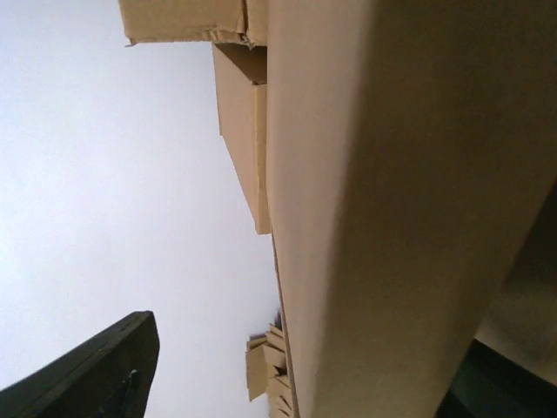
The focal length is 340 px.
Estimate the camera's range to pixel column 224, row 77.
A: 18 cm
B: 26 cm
B
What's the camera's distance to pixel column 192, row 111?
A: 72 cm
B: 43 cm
B
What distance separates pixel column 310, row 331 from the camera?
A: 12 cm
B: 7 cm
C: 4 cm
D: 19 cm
B
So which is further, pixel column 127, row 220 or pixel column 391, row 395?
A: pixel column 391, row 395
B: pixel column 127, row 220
B
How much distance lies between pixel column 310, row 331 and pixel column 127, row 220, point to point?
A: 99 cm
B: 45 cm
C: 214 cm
B
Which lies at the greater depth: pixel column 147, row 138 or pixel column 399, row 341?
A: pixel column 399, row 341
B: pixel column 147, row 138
B
